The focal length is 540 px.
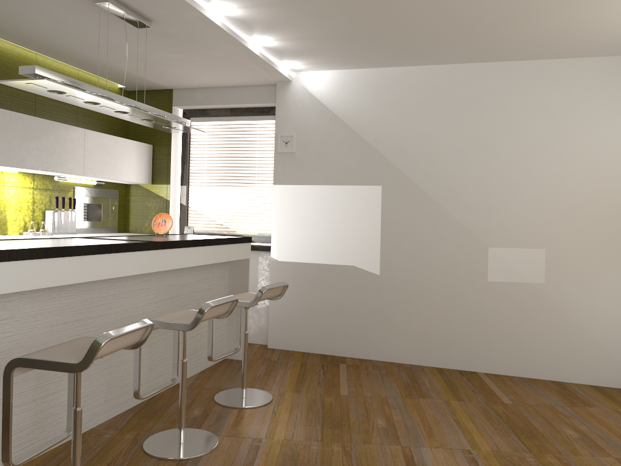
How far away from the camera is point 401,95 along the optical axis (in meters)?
4.98

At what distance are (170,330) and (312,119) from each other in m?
2.44

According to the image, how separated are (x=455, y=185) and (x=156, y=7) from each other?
9.40 feet

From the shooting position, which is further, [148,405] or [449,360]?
[449,360]

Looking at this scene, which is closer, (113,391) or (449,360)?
(113,391)

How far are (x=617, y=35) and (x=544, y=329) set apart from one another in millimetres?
2402

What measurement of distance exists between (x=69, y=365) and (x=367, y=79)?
153 inches

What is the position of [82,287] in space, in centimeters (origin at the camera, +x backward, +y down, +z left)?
(-313, 32, 133)

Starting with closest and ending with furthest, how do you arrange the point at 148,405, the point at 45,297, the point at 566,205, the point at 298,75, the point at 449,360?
the point at 45,297
the point at 148,405
the point at 566,205
the point at 449,360
the point at 298,75

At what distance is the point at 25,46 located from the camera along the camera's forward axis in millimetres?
4481

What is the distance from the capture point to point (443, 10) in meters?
3.62

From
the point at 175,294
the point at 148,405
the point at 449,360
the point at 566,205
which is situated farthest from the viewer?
the point at 449,360

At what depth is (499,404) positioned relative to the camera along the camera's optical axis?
3.97 meters

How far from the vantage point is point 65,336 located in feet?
9.92

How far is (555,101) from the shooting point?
4587 mm

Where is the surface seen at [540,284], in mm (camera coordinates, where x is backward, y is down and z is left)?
(-4643, 442, -1987)

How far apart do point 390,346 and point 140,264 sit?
8.66 ft

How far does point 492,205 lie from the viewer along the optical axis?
4756 mm

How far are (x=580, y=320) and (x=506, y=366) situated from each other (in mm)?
737

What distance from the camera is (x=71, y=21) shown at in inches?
152

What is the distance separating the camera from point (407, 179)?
196 inches

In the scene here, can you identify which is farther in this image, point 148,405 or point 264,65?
point 264,65

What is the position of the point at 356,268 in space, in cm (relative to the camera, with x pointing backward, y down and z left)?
(-514, 34, -44)
